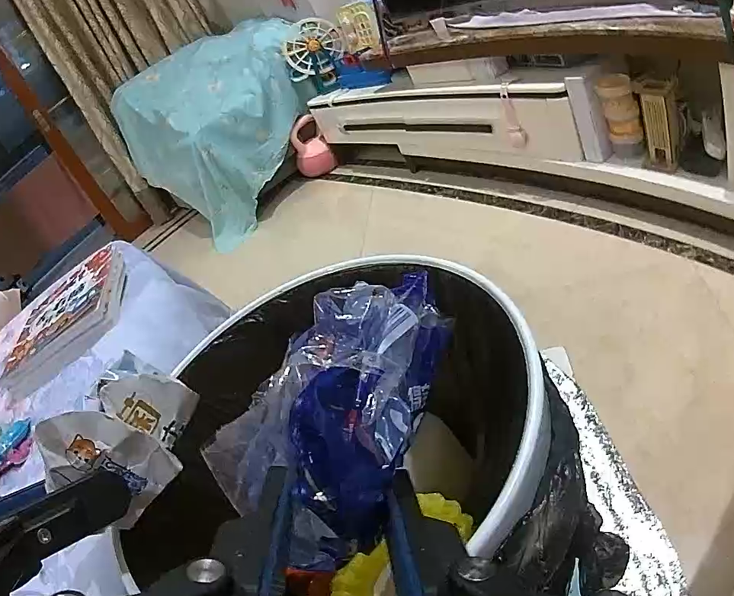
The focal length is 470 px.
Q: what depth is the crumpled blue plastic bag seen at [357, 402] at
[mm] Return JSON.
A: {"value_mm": 109}
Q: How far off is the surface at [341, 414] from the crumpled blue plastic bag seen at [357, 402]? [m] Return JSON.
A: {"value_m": 0.006}
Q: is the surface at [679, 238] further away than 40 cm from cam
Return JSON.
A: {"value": true}
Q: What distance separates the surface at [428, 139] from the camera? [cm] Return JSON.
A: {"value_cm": 139.7}
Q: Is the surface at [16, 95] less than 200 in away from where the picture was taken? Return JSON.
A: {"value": true}
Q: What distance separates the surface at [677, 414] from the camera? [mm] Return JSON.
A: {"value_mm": 595}
